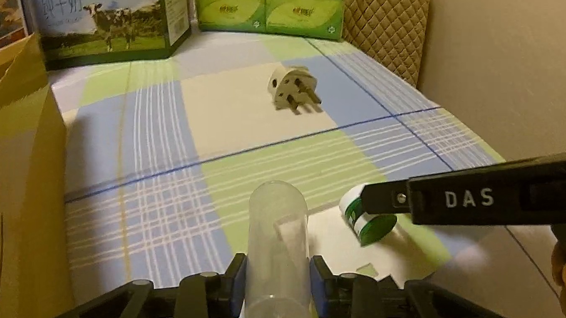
How wide does the hand have to open to take the grey plug adapter?
A. 9.3 in
B. 4.5 in
C. 19.3 in
D. 2.2 in
Answer:
D. 2.2 in
